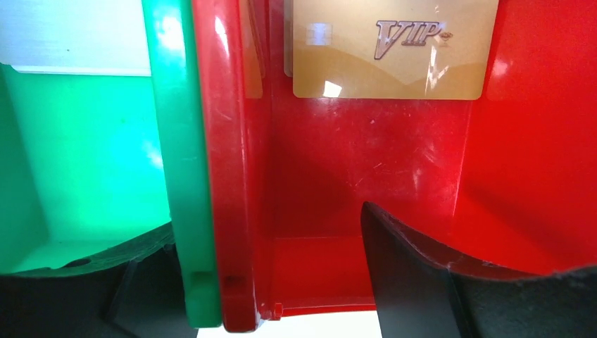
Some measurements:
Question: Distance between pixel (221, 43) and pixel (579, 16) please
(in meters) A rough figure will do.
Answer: roughly 0.14 meters

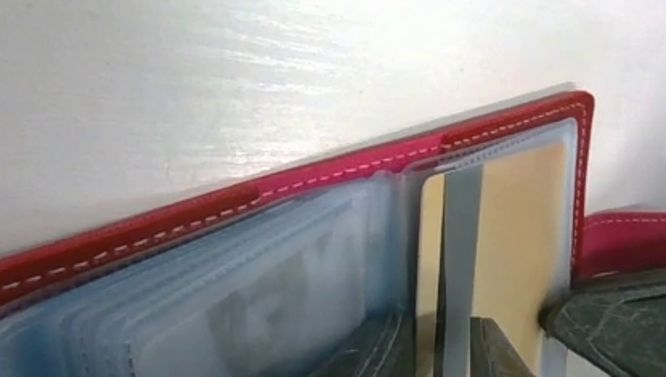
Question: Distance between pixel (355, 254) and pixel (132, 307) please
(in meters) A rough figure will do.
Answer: roughly 0.04 meters

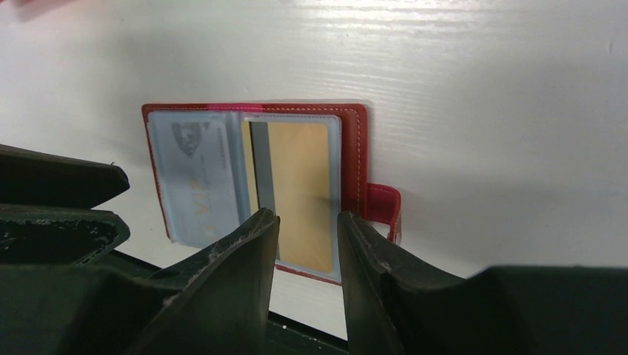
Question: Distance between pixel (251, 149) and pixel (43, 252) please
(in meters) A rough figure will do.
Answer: roughly 0.11 meters

